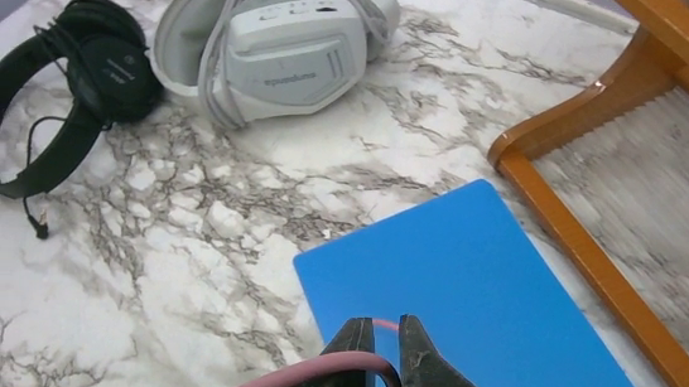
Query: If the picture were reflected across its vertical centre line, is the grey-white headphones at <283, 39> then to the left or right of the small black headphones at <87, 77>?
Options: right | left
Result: left
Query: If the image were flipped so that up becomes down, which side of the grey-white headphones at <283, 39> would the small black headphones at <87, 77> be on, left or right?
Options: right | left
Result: left
